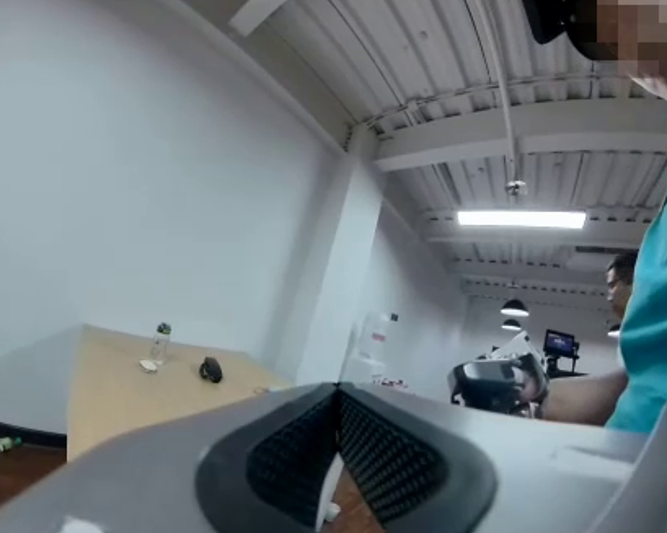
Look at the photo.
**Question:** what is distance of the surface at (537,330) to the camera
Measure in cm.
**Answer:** About 389.2 cm

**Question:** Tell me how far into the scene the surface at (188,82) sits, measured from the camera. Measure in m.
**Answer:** About 1.032 m

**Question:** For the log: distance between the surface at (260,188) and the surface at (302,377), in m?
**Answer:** About 1.268 m

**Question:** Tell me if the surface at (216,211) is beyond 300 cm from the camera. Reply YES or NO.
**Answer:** NO

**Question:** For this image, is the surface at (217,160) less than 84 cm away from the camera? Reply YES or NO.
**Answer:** NO

